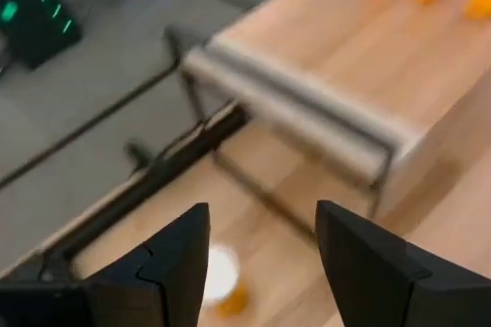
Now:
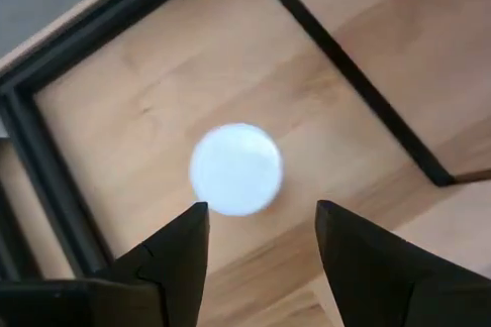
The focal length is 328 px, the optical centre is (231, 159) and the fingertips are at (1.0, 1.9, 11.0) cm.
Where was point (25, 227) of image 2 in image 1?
out of view
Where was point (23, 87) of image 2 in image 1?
[67, 253]
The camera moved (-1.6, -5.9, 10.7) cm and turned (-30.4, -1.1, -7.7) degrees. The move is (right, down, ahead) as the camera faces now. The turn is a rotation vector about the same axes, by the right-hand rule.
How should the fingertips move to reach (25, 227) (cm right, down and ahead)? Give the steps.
Match in image 1: out of view, so can't triangulate
Estimated depth ≈ 22.5 cm
Right of the camera ≈ -14.3 cm
Down from the camera ≈ 4.7 cm
Offset = (right, down, depth) − fingertips = (-14.3, 4.7, 22.5) − (1.0, 1.9, 11.0) = (-15.3, 2.8, 11.5) cm
Would the fingertips close on that exact spot? no
